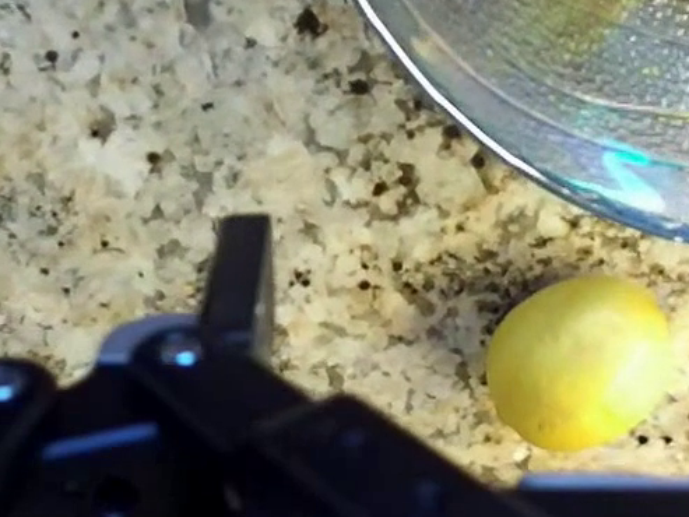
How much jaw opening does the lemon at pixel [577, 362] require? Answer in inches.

Probably around 2.7 inches.

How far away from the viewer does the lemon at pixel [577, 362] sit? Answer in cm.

Maybe 34.9 centimetres.

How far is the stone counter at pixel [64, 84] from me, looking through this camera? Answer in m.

Approximately 0.344 metres.

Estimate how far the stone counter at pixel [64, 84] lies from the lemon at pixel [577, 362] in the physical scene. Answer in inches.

It's about 7.8 inches.

